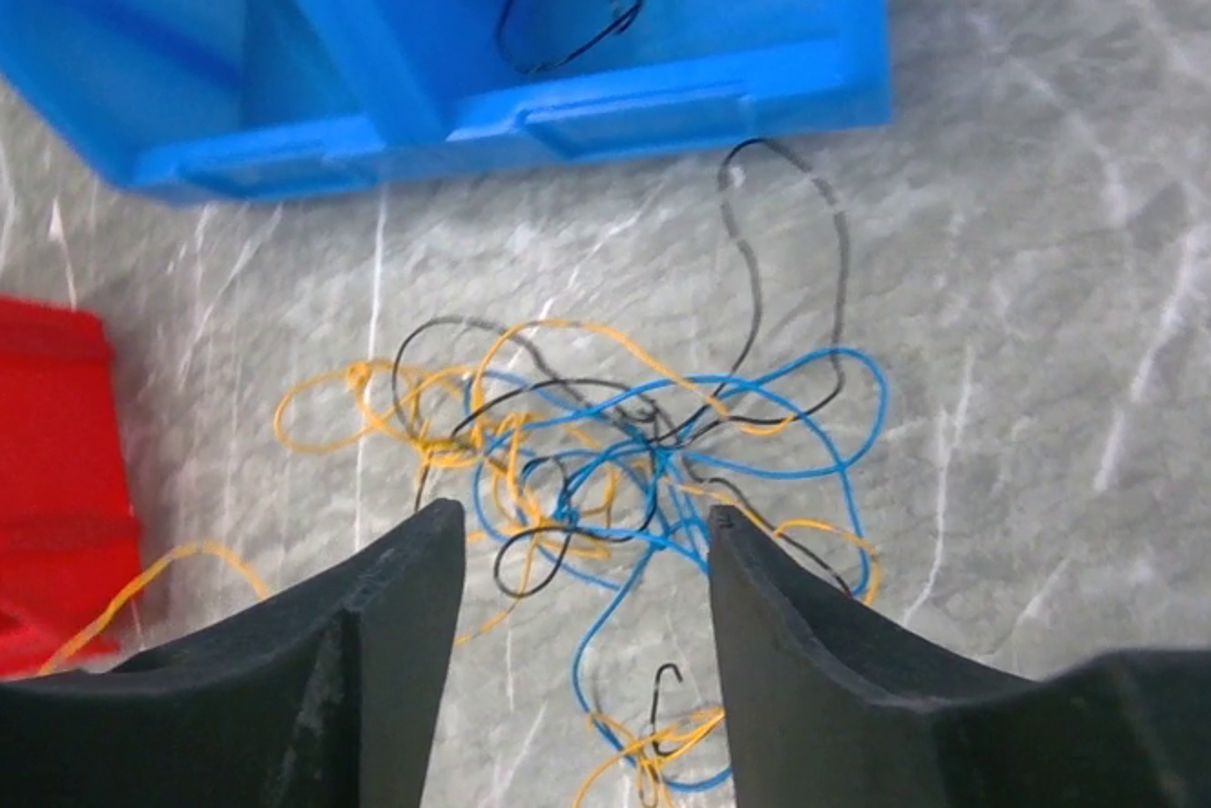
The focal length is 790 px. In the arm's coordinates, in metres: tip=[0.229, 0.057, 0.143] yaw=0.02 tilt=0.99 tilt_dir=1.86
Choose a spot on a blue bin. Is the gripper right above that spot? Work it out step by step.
Blue bin: at (230, 92)
Going straight down, the gripper lands at: (748, 493)
Offset right in the image ≈ -0.237 m
Offset up in the image ≈ 0.184 m
Image right, in the arm's axes = (cos(yaw), sin(yaw)) = (cos(0.02), sin(0.02)) = (1.000, 0.020)
Image up, in the arm's axes = (-sin(yaw), cos(yaw)) = (-0.020, 1.000)
Move = offset right × image right + offset up × image up = -0.237 × (1.000, 0.020) + 0.184 × (-0.020, 1.000) = (-0.241, 0.179) m
Goal = tip + move = (0.229, 0.057) + (-0.241, 0.179) = (-0.012, 0.236) m
Distance to move = √((-0.241)² + 0.179²) = 0.300 m
Lined up (within 0.02 m)? 0.300 ≥ 0.02, so no
